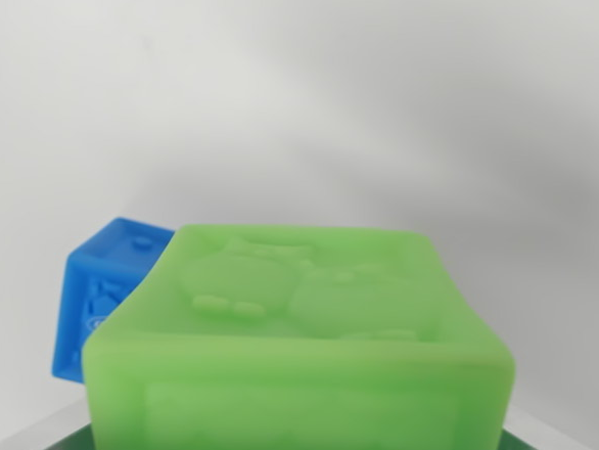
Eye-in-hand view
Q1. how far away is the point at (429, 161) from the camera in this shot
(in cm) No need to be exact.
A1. about 23 centimetres

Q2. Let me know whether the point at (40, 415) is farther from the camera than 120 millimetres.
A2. yes

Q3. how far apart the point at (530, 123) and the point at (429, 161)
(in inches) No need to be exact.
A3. about 2 inches

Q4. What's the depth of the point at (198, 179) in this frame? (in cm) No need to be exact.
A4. about 24 centimetres

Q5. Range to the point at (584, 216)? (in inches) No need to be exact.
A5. about 9 inches

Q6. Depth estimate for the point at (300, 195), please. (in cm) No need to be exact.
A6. about 24 centimetres

